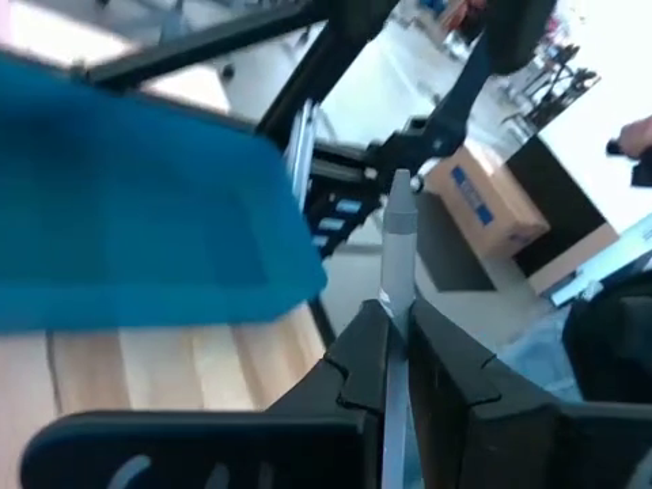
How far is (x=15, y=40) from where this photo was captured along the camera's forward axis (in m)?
0.437

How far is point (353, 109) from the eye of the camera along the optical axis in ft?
10.227

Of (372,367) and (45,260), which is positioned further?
(45,260)

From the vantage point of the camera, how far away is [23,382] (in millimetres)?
275

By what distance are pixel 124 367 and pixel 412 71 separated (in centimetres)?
485.6

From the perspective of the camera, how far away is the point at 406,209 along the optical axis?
0.094 metres

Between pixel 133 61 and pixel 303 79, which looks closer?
pixel 133 61

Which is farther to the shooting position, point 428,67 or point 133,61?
point 428,67

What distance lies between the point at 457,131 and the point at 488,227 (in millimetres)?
2288

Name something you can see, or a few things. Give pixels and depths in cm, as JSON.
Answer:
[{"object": "grey pen", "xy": [394, 243], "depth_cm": 9.6}]

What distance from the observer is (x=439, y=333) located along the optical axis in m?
0.085

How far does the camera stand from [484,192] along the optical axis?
2807 mm

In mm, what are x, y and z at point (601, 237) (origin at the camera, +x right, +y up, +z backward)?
(1669, 46, -2536)

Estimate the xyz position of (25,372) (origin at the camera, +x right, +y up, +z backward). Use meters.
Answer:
(-0.182, -0.078, -0.279)

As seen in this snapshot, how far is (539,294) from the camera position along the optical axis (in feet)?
9.511

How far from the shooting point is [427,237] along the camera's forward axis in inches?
101.85

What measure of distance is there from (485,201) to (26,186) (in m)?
2.752
